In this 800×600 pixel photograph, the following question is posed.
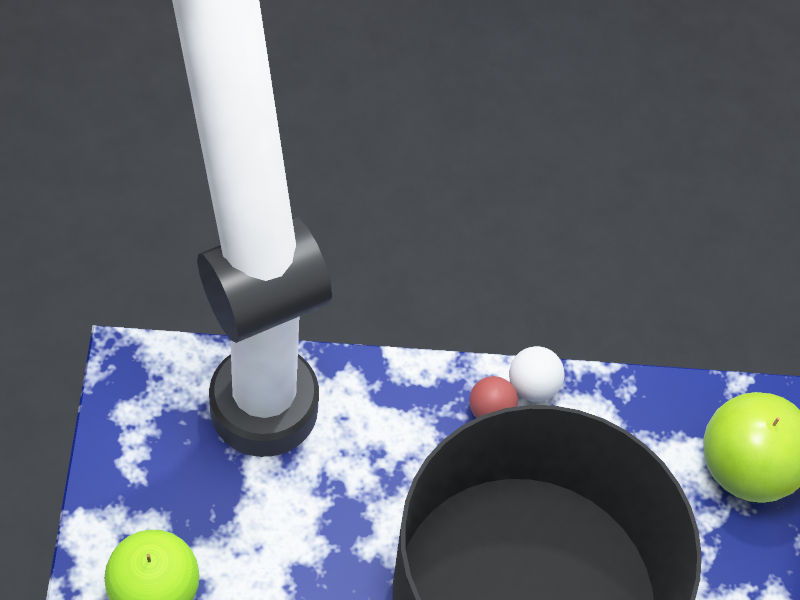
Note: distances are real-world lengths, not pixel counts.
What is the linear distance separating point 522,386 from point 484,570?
0.14 metres

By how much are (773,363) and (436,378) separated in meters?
0.99

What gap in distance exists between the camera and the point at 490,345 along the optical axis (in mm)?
2007

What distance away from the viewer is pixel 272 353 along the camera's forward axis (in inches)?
39.76

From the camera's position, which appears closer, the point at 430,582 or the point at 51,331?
the point at 430,582

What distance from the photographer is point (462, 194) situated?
7.001 ft

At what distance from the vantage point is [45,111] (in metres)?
2.15

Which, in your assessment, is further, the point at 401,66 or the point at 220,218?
the point at 401,66

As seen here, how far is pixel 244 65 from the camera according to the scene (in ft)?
2.72

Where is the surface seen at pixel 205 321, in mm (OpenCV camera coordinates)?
(-262, 29, 1991)

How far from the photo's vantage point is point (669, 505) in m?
1.02

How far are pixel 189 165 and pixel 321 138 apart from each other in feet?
0.65

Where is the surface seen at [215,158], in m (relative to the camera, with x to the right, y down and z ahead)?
(-0.109, -0.084, 0.876)

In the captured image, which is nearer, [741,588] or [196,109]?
[196,109]

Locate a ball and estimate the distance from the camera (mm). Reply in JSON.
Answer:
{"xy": [492, 396], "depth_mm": 1114}

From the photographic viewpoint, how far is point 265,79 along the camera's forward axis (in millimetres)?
850

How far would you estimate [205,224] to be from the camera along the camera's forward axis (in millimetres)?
2072

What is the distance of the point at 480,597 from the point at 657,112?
1.32 m
